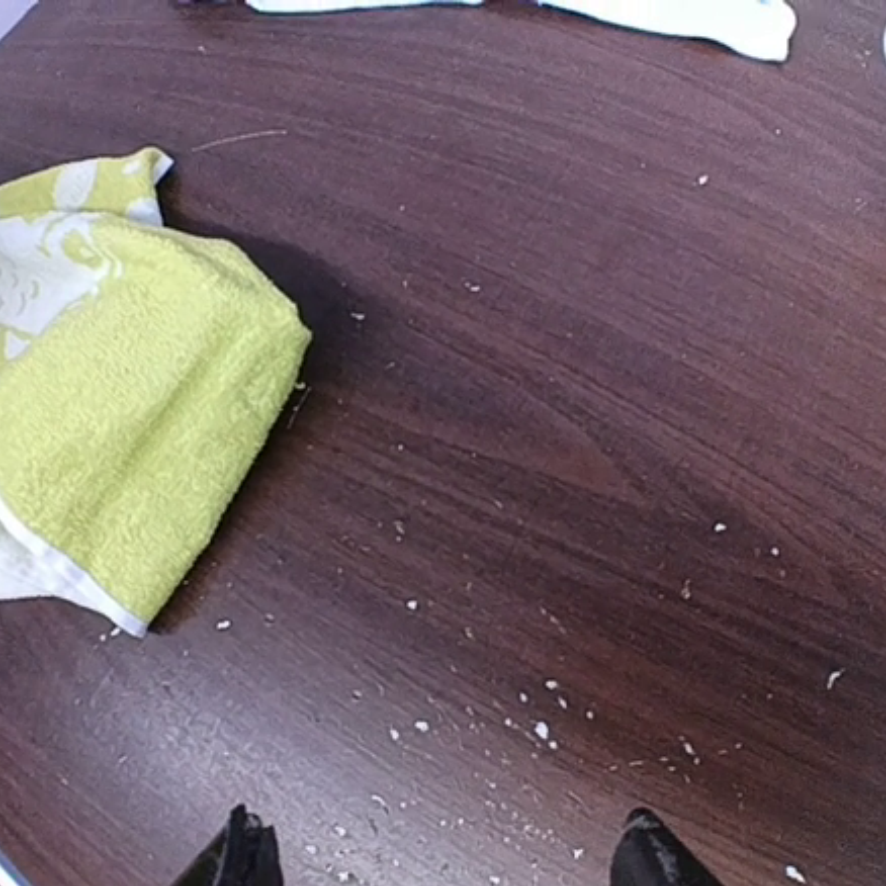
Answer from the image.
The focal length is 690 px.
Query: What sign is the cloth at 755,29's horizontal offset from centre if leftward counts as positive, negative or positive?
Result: negative
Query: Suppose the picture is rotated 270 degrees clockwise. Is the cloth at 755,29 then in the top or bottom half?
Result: top
